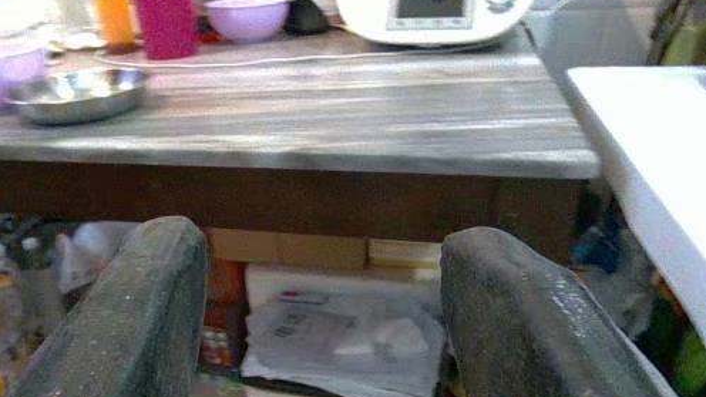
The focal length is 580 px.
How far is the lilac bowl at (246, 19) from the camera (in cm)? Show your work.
Real size: about 12.2 cm
Edge pixels: (208, 19), (283, 19)
Size in the image = 283 - 208 = 75 px
Depth = focal length * real size / size in the image = 580 * 12.2 / 75 = 94.3 cm
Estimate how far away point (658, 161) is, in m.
0.411
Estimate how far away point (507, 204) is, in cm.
44.7
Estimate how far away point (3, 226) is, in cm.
126.4
